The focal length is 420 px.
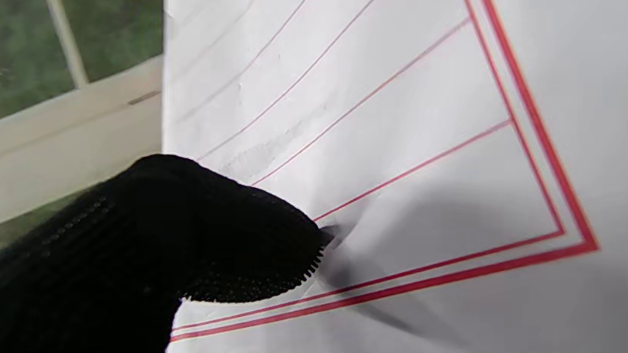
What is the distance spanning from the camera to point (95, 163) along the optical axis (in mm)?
554

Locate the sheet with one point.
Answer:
[450,117]

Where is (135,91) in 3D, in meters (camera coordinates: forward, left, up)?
(0.574, 0.235, 0.112)

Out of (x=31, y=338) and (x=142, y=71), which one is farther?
(x=142, y=71)

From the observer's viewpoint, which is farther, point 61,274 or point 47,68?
point 47,68

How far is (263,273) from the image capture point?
8.6cm

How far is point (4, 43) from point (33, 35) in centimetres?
4.0

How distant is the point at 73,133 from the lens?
565 mm

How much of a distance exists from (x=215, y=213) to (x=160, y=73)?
553 millimetres

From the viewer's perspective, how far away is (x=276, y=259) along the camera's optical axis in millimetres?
87

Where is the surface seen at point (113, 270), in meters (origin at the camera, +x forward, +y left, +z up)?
(0.065, 0.030, -0.014)

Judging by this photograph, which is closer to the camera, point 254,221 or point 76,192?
point 254,221

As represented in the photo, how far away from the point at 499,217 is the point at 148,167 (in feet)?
0.22

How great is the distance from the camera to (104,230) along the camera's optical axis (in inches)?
2.61

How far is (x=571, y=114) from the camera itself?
0.08m

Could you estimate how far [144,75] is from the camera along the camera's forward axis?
57.7 cm

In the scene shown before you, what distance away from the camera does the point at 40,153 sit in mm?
560
